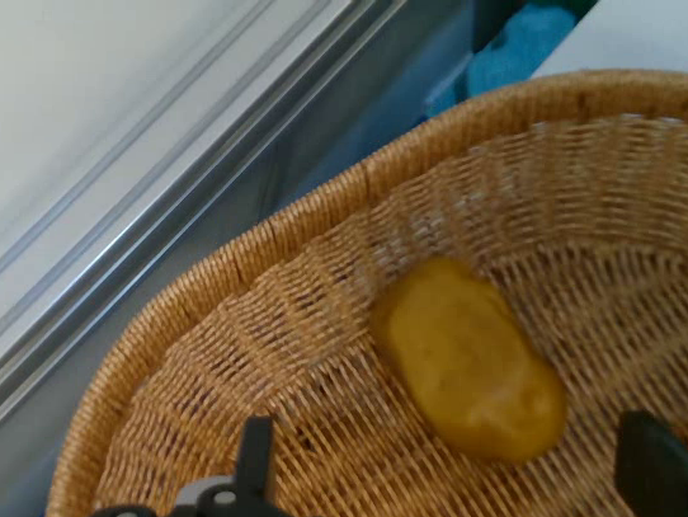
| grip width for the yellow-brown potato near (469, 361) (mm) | 53 |
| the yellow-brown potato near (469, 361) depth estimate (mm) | 312 |
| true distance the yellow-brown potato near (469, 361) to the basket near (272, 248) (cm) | 9.3 |
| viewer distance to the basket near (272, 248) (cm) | 31.8 |
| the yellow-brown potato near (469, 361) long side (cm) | 9.2 |
